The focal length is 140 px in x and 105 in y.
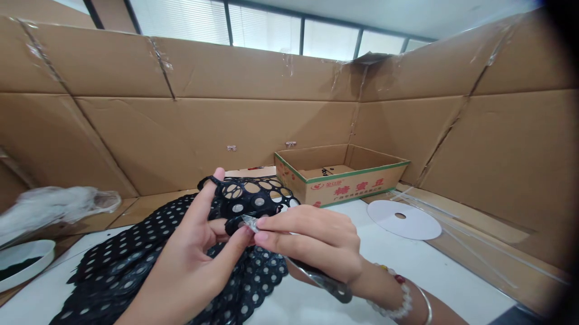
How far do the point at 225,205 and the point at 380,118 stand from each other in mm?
677

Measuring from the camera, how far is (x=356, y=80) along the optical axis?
591 mm

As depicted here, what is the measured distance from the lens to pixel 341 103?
2.021 ft

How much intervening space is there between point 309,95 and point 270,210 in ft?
1.881

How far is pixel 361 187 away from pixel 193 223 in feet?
1.659

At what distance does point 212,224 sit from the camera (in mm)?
135

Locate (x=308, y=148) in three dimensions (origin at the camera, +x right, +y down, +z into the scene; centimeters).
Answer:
(11.5, -7.0, 67.3)

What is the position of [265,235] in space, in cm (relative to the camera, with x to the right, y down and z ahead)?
(-1.4, 8.0, 11.5)

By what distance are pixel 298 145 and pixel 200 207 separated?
564 mm

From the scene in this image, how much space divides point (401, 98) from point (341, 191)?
47.5cm

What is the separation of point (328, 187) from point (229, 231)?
350mm

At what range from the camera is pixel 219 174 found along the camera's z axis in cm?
14.7

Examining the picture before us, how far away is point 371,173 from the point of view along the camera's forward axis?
1.520 feet

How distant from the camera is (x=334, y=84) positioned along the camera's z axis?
0.562m

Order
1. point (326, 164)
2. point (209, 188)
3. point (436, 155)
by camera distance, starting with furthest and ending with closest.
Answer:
point (326, 164)
point (436, 155)
point (209, 188)

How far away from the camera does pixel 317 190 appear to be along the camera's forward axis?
0.424 metres

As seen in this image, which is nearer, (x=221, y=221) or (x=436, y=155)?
(x=221, y=221)

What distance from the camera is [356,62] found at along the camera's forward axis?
0.544 m

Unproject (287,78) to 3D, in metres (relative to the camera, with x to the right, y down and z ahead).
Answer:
(0.014, -0.372, 0.499)

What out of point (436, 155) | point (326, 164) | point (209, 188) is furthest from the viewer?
point (326, 164)

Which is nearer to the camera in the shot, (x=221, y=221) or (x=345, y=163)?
(x=221, y=221)

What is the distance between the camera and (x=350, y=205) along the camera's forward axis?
50.6 cm
